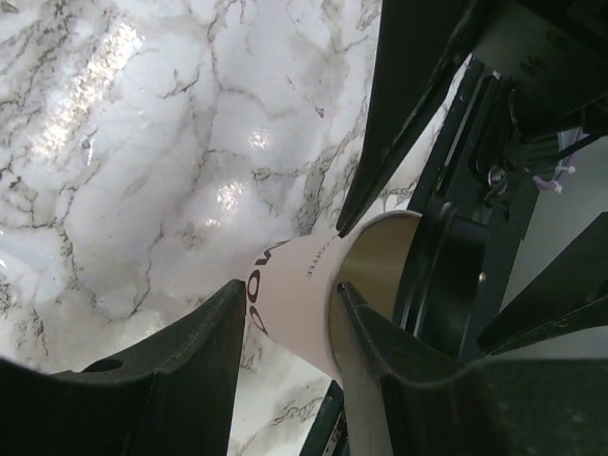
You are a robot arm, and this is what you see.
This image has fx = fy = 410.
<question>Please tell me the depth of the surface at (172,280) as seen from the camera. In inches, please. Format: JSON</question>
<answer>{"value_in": 9.2}</answer>
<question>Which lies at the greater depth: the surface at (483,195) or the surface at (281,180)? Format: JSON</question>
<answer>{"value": "surface at (483,195)"}</answer>
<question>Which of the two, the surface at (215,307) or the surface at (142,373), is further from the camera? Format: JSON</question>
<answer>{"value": "surface at (215,307)"}</answer>
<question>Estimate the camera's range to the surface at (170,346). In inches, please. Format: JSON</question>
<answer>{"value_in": 3.4}</answer>
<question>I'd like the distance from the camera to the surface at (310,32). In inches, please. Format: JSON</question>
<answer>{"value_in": 11.6}</answer>
